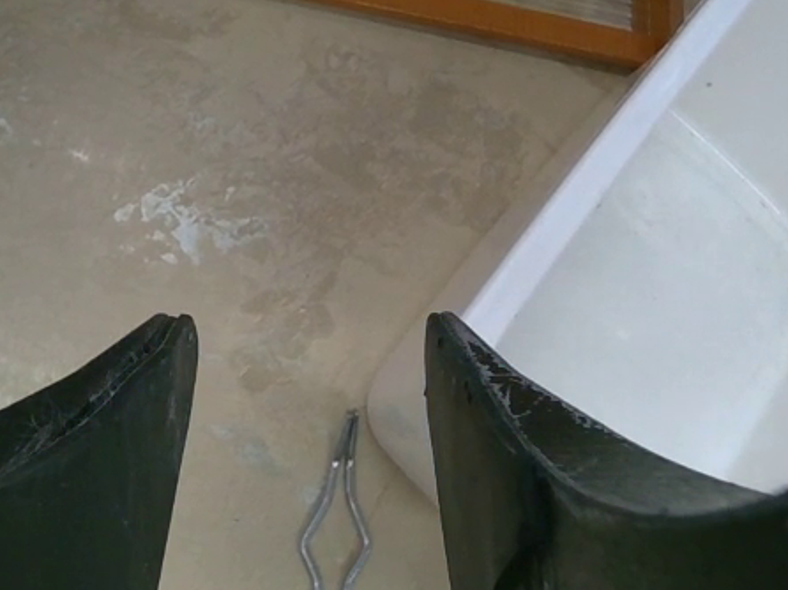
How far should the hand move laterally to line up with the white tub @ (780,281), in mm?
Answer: Right 277 millimetres.
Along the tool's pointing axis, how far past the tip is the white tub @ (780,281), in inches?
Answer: Roughly 7.7 inches.
